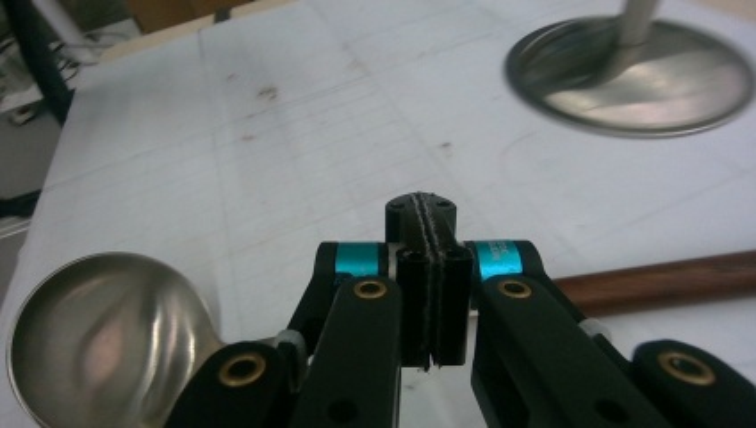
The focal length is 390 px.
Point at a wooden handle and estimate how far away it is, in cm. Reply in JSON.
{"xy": [658, 279], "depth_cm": 14.2}
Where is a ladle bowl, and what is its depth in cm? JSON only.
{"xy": [102, 334], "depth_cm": 14.1}
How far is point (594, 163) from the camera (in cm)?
20.6
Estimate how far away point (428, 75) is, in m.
0.288
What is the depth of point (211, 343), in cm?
16.6
